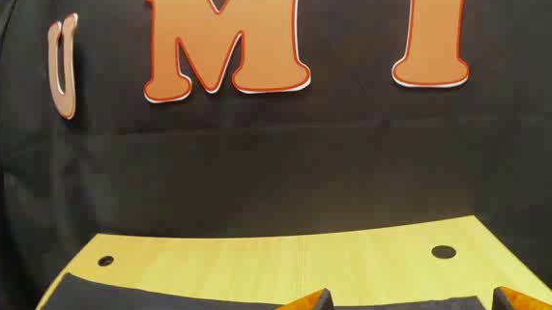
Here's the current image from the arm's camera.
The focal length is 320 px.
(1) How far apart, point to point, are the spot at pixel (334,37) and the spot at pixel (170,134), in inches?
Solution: About 16.1 inches
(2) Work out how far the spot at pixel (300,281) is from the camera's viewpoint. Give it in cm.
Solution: About 56.7 centimeters
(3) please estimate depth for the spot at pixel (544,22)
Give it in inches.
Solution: About 16.1 inches
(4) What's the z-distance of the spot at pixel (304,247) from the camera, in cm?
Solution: About 69.2 centimeters
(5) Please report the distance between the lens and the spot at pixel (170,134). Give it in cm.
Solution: About 66.4 centimeters
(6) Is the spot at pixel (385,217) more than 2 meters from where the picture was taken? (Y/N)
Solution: N
